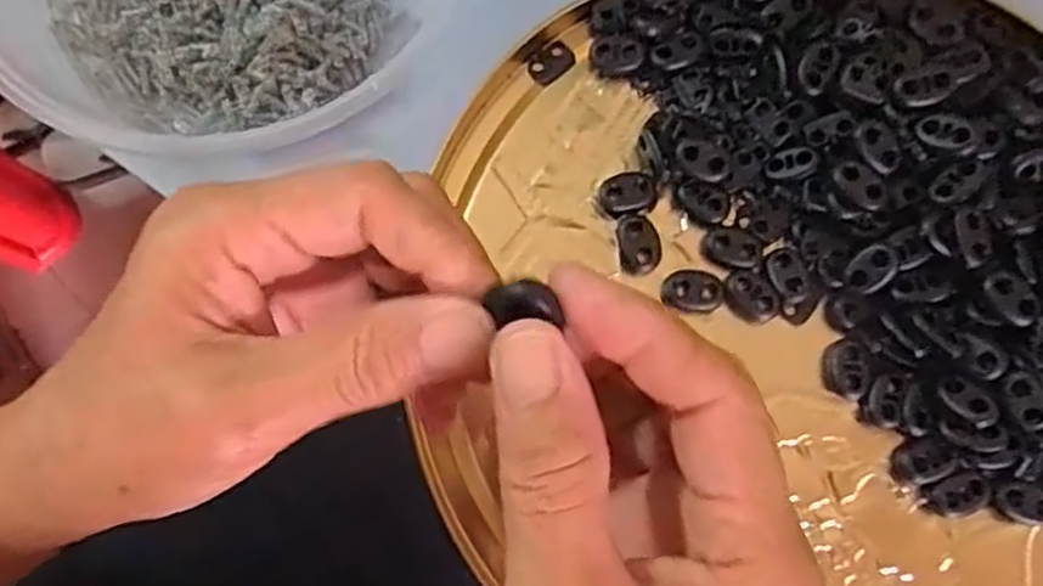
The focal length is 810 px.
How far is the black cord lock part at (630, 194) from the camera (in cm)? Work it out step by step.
Edges: (595, 198), (657, 197)
Physical size ≈ 2.4 cm
Size in the image = √((657 - 595)² + (198 - 197)²) = 62 px
Depth = focal length · physical size / size in the image = 810 · 2.4 / 62 = 31.4 cm
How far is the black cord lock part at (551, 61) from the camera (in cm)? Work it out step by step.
Edges: (530, 77), (569, 47)
Physical size ≈ 2.0 cm
Size in the image = √((569 - 530)² + (77 - 47)²) = 49 px
Depth = focal length · physical size / size in the image = 810 · 2.0 / 49 = 33.1 cm
